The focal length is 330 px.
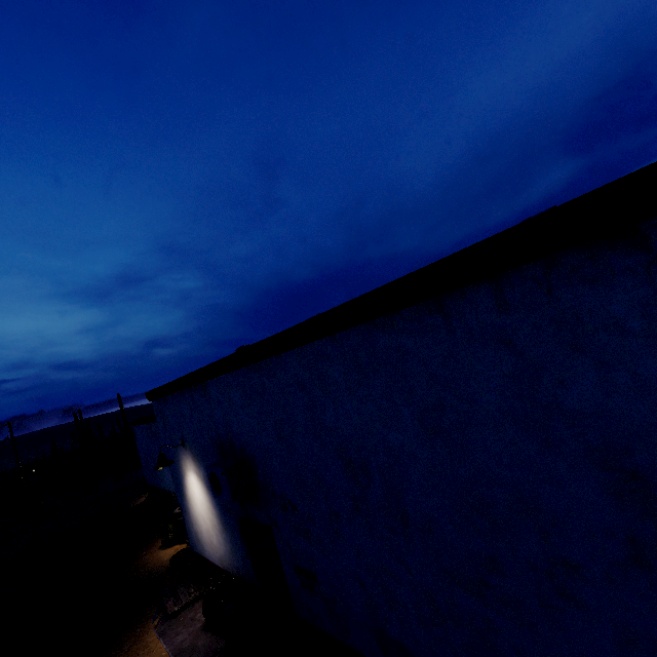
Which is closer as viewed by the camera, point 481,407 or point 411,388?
point 481,407

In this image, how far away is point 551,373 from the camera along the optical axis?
2.25m

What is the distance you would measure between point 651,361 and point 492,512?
5.38 feet

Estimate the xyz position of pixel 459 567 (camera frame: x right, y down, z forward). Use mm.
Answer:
(1201, 2190, 3014)

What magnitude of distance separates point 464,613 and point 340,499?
5.22 ft

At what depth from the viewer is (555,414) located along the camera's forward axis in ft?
7.45

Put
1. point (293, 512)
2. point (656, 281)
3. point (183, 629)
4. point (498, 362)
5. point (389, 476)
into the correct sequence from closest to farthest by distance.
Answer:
1. point (656, 281)
2. point (498, 362)
3. point (389, 476)
4. point (293, 512)
5. point (183, 629)

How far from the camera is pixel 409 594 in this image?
350 centimetres

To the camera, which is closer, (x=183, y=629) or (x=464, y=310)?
(x=464, y=310)

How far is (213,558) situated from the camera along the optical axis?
759cm

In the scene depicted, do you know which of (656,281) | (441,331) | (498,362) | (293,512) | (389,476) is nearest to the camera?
(656,281)

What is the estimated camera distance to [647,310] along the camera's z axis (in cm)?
187

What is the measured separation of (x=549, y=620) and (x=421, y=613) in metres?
1.37

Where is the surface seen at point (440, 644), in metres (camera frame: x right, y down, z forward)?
(1.13, 3.18, 3.31)

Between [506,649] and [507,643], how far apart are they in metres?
0.07

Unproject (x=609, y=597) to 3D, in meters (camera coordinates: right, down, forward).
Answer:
(1.90, 1.83, 2.23)

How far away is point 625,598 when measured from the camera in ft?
7.10

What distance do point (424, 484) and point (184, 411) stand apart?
5.90 meters

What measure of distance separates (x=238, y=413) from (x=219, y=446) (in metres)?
1.28

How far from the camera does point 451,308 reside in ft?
8.76

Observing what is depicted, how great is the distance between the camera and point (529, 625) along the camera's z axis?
2646 millimetres

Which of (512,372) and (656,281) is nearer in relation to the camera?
(656,281)

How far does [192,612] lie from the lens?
24.1 feet
